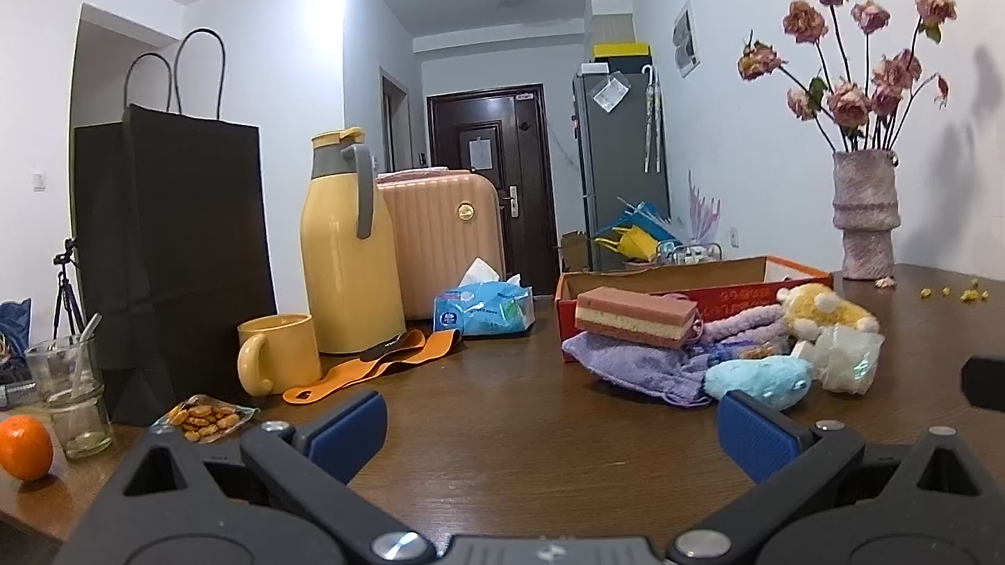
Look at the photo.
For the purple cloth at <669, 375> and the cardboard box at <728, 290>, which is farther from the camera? the cardboard box
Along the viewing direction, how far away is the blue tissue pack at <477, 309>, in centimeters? 70.1 cm
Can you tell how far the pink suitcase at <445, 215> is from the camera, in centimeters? 80.4 cm
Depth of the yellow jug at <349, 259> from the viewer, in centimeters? 64.9 cm
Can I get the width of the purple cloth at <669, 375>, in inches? 1.5 in
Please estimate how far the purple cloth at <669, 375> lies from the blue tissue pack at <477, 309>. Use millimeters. 344 mm
